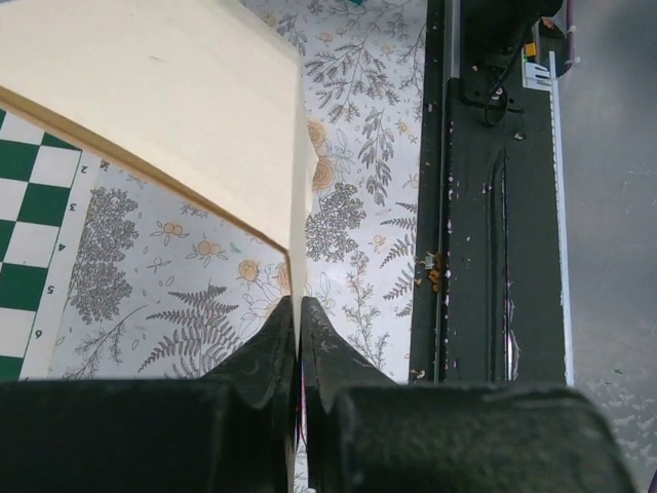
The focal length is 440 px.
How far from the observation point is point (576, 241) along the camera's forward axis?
1.525ft

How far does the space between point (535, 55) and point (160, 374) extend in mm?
531

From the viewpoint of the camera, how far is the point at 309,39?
475 millimetres

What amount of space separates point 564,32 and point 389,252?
366mm

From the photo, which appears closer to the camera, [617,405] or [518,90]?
[617,405]

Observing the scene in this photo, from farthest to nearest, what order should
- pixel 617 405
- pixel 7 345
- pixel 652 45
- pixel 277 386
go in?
pixel 652 45 → pixel 617 405 → pixel 7 345 → pixel 277 386

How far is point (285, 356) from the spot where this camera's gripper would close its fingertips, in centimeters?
5.7

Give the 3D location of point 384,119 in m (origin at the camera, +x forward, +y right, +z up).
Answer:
(0.465, 0.058, 0.132)

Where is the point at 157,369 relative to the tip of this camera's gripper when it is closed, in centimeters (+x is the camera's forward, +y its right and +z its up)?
(20.7, -13.2, -8.1)

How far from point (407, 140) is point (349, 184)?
8.2 cm

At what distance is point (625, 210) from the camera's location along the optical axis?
0.488 meters

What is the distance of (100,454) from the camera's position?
0.030 meters

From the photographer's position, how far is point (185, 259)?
38.5 cm

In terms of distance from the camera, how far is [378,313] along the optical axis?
1.332ft

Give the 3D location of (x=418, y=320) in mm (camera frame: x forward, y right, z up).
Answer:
(421, 84, -70)

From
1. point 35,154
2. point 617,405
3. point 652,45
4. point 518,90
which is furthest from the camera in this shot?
point 652,45

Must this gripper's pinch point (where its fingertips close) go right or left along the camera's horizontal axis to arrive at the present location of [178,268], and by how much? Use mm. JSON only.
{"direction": "left", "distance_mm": 123}

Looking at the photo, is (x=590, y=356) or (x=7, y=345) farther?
(x=590, y=356)

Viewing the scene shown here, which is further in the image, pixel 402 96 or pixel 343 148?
pixel 402 96

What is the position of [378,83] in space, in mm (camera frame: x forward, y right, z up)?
(476, 52, 174)

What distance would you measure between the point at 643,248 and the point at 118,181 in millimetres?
534

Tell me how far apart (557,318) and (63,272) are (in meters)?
0.455

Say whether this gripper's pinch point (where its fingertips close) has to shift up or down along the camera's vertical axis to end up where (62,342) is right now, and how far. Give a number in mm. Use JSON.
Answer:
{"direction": "down", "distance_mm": 58}

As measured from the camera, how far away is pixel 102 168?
392 mm

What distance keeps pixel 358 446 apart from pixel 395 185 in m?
0.426

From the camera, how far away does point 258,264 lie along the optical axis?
0.397 metres

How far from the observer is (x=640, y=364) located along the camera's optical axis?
17.30 inches
